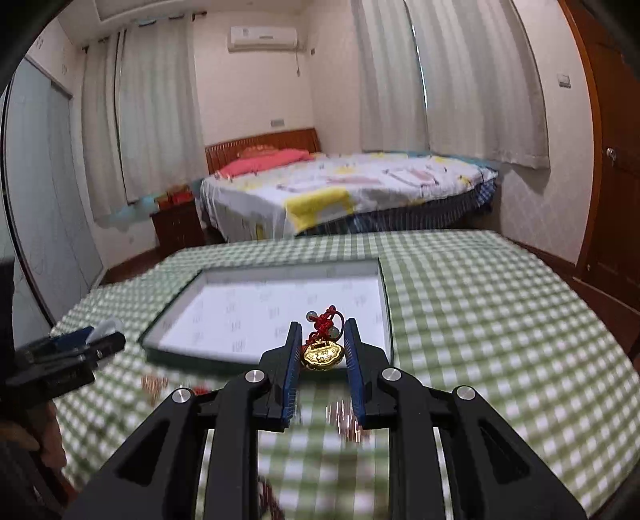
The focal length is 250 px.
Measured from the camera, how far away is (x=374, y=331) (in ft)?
0.94

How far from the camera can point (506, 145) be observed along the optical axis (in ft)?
3.52

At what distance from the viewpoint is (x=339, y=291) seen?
0.37 metres

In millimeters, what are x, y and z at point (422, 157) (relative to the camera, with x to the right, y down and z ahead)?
(708, -793, 1543)

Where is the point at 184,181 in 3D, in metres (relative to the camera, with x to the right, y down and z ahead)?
(-1.412, -0.878, 2.083)

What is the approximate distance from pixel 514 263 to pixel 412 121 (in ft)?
5.41

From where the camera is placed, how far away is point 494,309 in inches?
10.93

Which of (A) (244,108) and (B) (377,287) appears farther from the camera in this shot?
(A) (244,108)

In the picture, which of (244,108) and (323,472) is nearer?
(323,472)

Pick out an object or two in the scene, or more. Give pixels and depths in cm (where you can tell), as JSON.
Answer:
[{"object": "gold lock pendant", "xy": [322, 354], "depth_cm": 11.3}, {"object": "wooden door", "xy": [616, 200]}]

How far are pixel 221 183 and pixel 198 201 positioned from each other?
2.337 feet

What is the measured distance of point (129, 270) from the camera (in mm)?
2010

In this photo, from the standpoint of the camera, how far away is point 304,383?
0.23 metres

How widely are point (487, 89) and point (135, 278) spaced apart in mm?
1958

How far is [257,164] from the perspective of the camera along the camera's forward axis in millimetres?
2050

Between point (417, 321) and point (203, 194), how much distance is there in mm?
2372

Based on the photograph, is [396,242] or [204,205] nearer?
[396,242]

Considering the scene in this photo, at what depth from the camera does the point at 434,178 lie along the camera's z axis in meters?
1.04
